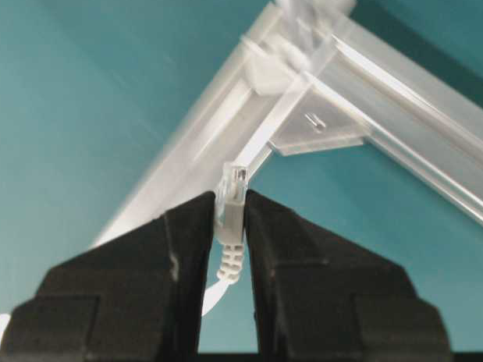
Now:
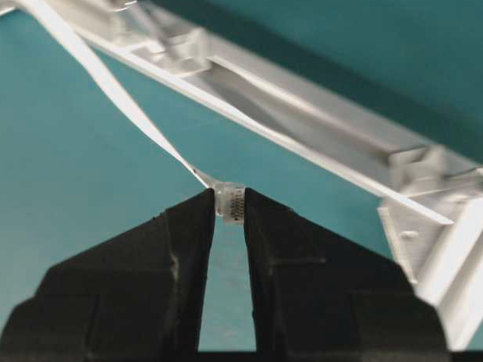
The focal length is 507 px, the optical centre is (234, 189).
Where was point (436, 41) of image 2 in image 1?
out of view
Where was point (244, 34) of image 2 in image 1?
out of view
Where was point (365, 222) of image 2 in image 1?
out of view
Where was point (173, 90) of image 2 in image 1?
out of view
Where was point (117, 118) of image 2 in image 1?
out of view
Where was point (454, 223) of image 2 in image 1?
out of view
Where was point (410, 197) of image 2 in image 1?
out of view
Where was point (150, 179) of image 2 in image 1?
out of view
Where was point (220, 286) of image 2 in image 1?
out of view
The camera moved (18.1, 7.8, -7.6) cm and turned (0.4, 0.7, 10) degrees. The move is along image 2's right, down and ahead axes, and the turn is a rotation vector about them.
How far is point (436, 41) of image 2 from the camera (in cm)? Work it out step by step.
Match in image 1: out of view, so can't triangulate
Depth ≈ 25.6 cm
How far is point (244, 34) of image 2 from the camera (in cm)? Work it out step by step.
Match in image 1: out of view, so can't triangulate
Depth ≈ 27.5 cm
